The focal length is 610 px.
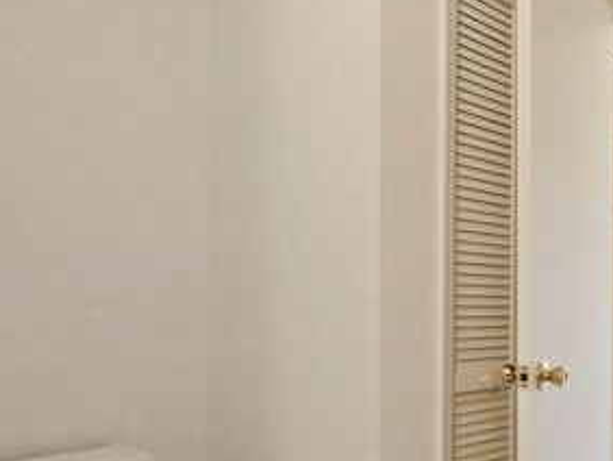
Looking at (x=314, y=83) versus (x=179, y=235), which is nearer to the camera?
(x=314, y=83)

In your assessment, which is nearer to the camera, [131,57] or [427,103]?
[427,103]

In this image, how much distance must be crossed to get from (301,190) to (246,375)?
1.79 feet

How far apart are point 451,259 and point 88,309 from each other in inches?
37.6

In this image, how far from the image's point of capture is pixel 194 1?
198cm

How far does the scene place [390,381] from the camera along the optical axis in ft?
4.43

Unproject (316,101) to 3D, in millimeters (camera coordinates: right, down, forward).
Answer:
(39, -312, 1570)

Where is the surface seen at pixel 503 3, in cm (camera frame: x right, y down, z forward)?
(56, -63, 170)

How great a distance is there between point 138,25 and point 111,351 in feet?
2.95

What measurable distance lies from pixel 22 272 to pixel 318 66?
878mm

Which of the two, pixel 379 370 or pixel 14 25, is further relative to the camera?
pixel 14 25

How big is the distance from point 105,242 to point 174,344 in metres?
0.35

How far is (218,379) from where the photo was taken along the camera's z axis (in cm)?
185

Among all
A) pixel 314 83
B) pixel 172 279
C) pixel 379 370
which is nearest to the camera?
pixel 379 370

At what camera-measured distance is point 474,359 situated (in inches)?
60.4

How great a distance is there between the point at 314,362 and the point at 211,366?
19.0 inches

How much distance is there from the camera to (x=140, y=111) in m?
1.85

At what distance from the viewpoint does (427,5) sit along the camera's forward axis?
1.52 metres

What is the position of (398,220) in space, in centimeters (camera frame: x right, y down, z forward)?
(22, -2, 141)

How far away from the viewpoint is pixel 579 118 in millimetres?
1569

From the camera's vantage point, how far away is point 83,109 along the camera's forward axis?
5.77ft

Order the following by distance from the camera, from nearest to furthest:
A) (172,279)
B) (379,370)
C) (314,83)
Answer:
(379,370) < (314,83) < (172,279)

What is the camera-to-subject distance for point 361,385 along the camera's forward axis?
137 cm
